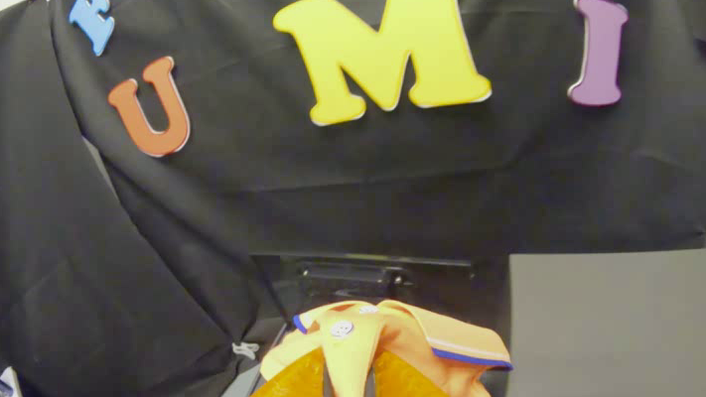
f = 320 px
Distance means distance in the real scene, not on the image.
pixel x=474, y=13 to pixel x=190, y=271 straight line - 49.3 inches
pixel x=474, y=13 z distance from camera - 18.0 inches
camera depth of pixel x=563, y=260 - 12.8 inches
